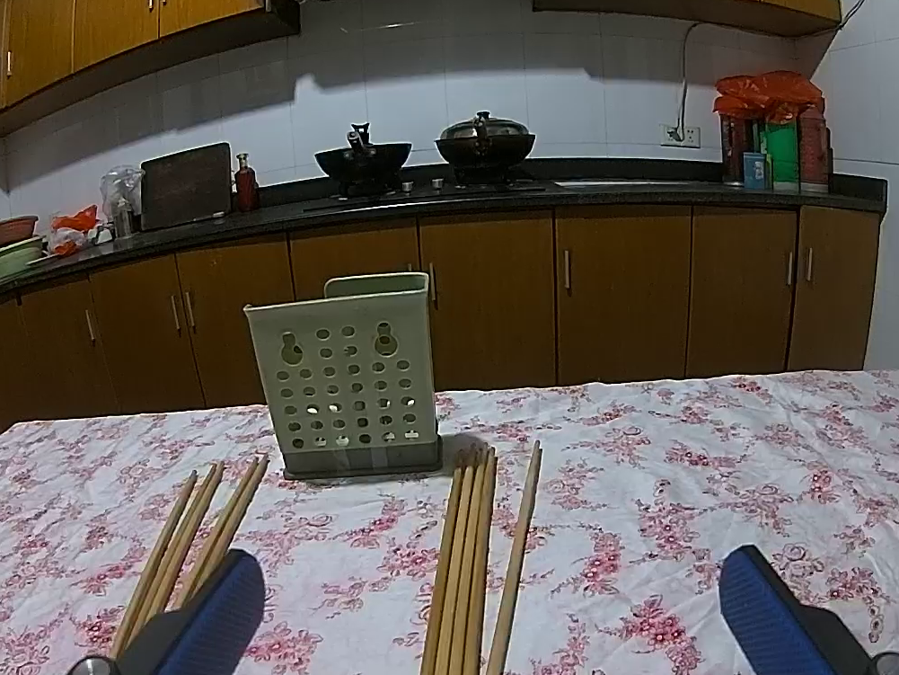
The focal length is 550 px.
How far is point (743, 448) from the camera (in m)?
0.44
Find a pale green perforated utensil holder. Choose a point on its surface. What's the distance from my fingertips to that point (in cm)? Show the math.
Where the fingertips would meet: at (498, 554), depth ≈ 12.9 cm
Pale green perforated utensil holder: at (351, 381), depth ≈ 39.8 cm
Ahead = object depth − fingertip depth = 39.8 − 12.9 = 26.9 cm
Right of the fingertips ≈ -10.6 cm
Down from the fingertips ≈ -5.2 cm
Distance = √(ahead² + right² + down²) = √(26.9² + (-10.6)² + (-5.2)²) = 29.4 cm
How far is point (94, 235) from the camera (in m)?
1.82
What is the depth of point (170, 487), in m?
0.42
